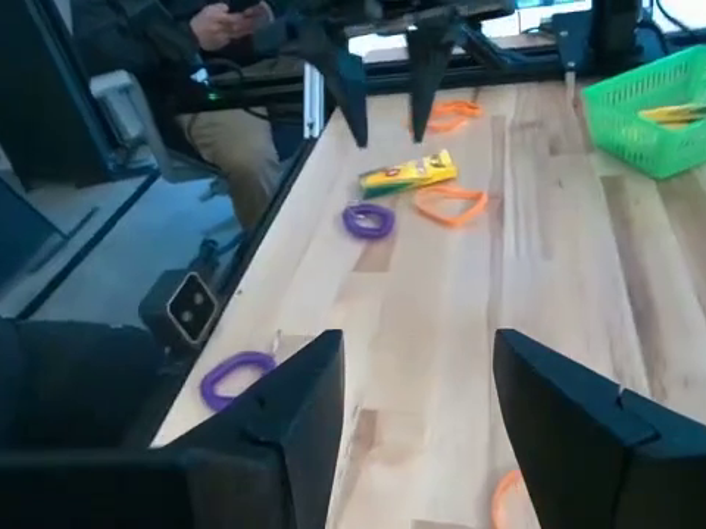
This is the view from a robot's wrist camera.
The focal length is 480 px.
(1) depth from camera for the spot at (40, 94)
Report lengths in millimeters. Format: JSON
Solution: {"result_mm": 2388}
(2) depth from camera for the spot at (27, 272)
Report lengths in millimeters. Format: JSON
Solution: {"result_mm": 2063}
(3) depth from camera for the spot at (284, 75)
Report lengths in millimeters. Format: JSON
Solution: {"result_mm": 721}
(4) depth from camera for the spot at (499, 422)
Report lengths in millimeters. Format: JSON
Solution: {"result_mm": 282}
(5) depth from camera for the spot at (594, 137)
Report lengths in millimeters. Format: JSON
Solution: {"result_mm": 462}
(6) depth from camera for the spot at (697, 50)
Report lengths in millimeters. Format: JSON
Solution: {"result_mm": 454}
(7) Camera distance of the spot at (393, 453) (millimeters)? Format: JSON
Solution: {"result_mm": 283}
